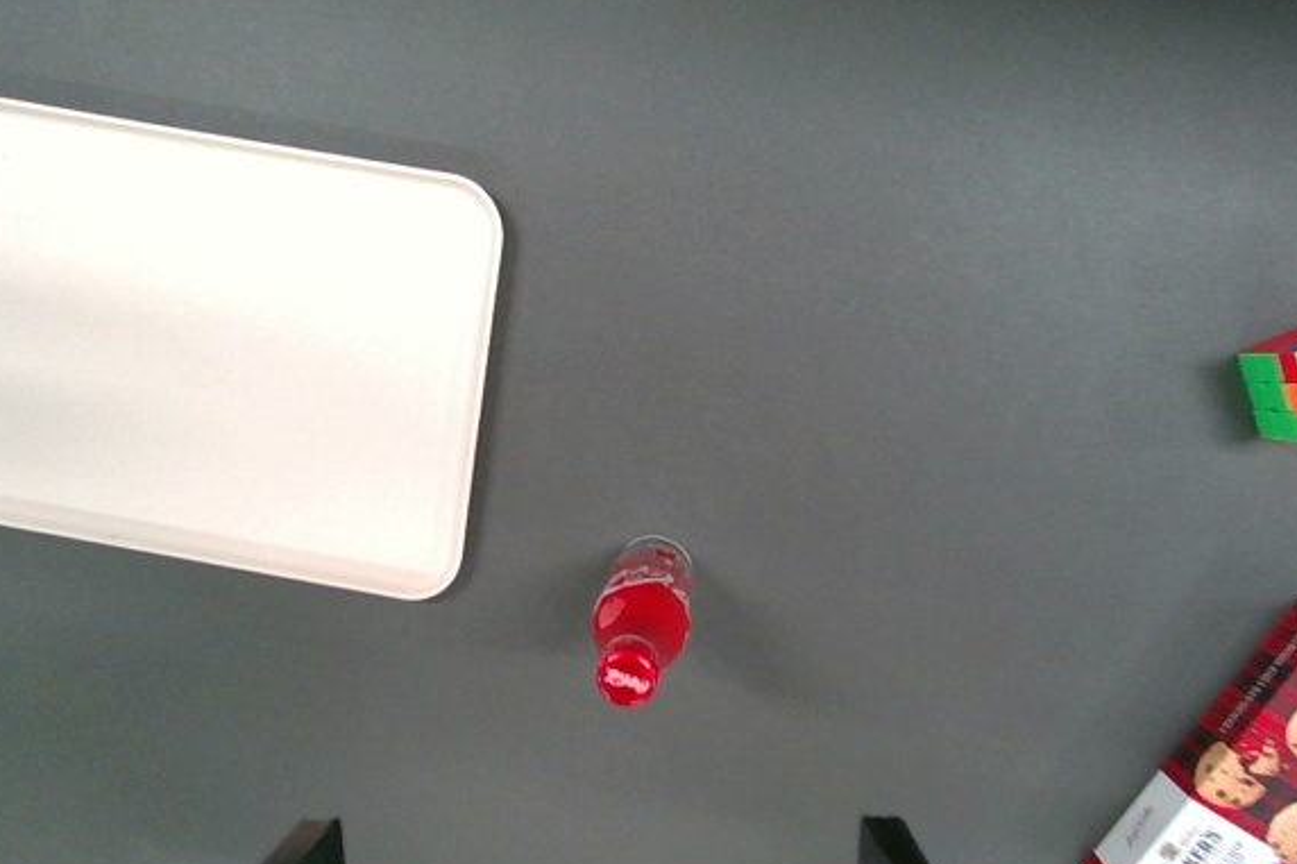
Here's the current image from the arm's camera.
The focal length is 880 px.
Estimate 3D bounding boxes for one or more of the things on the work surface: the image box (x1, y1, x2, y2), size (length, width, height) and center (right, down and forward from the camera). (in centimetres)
red soda bottle: [592, 535, 692, 708], [4.9, 4.5, 18.5], [-0.1, 9.0, 47.5] cm

